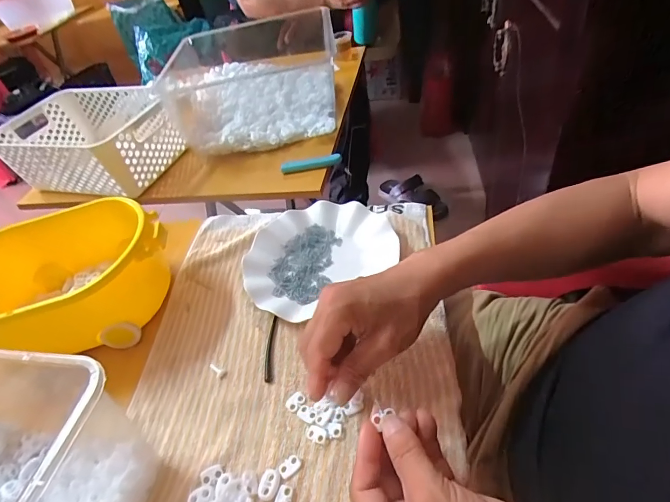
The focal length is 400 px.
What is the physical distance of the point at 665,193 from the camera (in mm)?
329

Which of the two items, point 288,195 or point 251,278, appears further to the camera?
point 288,195

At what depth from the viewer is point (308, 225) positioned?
0.530 meters

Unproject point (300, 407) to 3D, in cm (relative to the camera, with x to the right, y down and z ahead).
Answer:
(-3.2, 14.4, 36.6)

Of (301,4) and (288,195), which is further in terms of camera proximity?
(301,4)

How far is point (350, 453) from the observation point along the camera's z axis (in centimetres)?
33.3

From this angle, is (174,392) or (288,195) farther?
(288,195)

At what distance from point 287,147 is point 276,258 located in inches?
11.29

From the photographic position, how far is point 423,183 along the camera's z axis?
4.395ft

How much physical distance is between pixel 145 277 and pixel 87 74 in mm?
2506

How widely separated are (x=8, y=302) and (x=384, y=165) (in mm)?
1216

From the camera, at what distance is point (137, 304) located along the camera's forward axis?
475 millimetres

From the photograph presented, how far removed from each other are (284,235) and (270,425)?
0.788ft

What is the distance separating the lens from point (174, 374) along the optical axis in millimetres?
421

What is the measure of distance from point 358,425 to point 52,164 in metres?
0.771

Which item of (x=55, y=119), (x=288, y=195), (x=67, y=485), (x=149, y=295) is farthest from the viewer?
(x=55, y=119)

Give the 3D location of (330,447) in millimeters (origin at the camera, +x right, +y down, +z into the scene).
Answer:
(-4, 168, 339)

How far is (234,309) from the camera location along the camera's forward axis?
0.467m

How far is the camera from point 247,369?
0.407 m

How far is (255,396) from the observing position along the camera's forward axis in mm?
385

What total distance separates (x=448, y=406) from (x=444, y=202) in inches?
40.81

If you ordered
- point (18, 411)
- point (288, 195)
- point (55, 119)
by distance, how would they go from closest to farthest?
1. point (18, 411)
2. point (288, 195)
3. point (55, 119)

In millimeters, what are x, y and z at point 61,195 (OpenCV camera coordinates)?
(-499, -102, 726)
